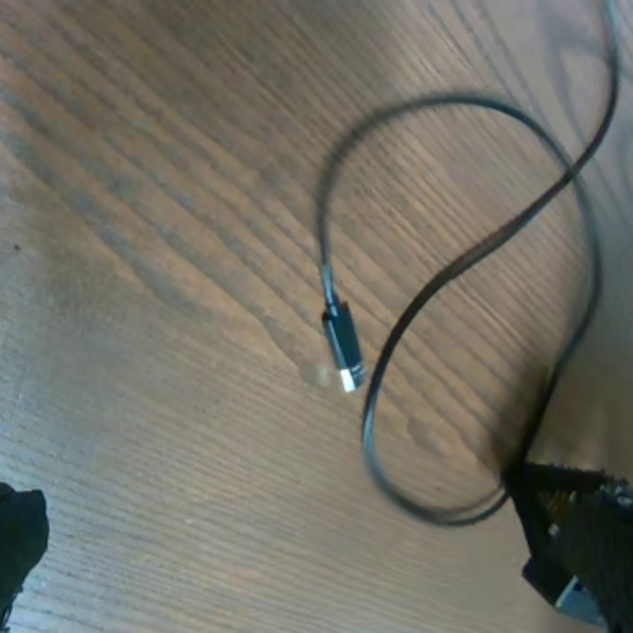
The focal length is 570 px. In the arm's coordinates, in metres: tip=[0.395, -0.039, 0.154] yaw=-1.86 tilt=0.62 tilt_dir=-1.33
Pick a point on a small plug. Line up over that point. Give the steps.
Small plug: at (338, 326)
Where the gripper would land: (97, 346)
Offset right in the image ≈ 0.115 m
Offset up in the image ≈ -0.001 m
Image right, in the arm's axes = (cos(yaw), sin(yaw)) = (cos(-1.86), sin(-1.86)) = (-0.285, -0.958)
Image up, in the arm's axes = (-sin(yaw), cos(yaw)) = (0.958, -0.285)
Move = offset right × image right + offset up × image up = 0.115 × (-0.285, -0.958) + (-0.001) × (0.958, -0.285) = (-0.034, -0.110) m
New position = tip + move = (0.395, -0.039) + (-0.034, -0.110) = (0.361, -0.149) m
Length of the move = √((-0.034)² + (-0.110)²) = 0.115 m
Already lined up (within 0.02 m)? 0.115 ≥ 0.02, so no
